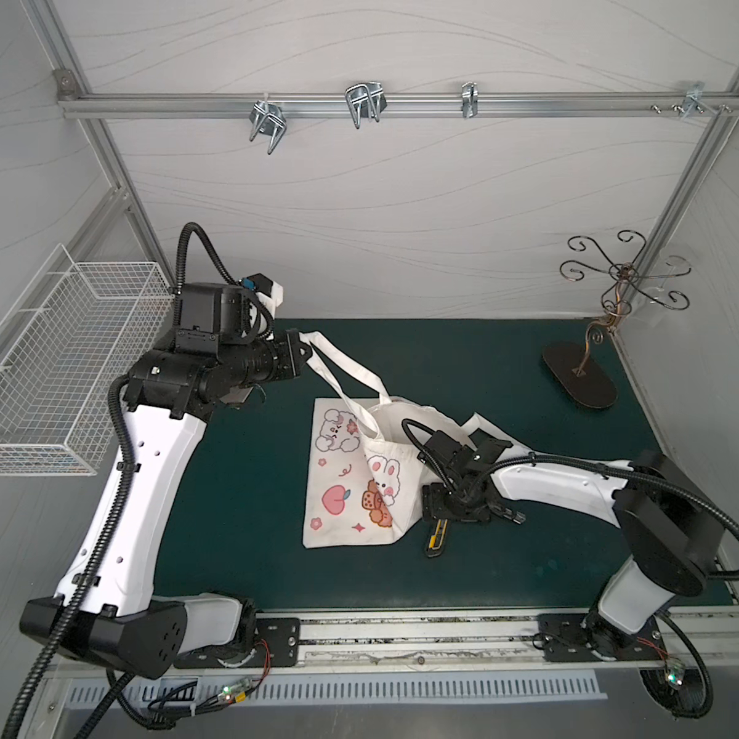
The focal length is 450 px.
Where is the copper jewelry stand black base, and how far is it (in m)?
(565, 363), 1.111 m
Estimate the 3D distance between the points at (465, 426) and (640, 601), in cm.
42.8
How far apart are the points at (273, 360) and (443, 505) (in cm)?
39.7
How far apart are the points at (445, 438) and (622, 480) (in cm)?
29.8
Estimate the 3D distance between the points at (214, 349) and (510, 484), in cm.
41.0
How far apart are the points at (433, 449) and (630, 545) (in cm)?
30.7
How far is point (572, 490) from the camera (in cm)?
52.8
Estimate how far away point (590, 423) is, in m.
1.034
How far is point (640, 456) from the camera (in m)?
0.511
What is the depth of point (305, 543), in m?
0.849
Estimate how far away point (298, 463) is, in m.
0.960
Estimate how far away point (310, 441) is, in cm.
100.0
